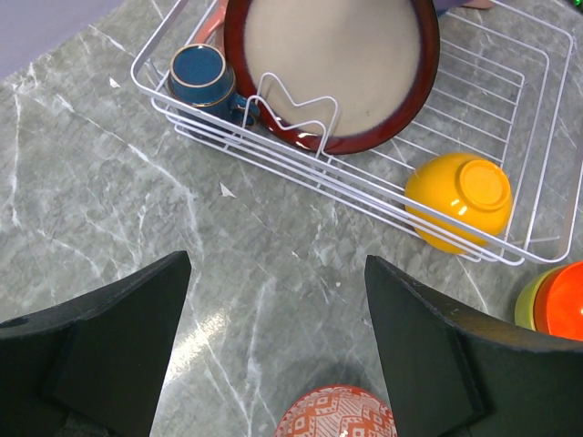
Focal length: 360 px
Question: Where would the yellow bowl at x=462, y=186 land, top or bottom, once the image is given a quarter-turn clockwise?
Answer: Bottom

Question: Of left or right, which half of the picture contains the part of the yellow bowl at x=462, y=186?
Answer: Right

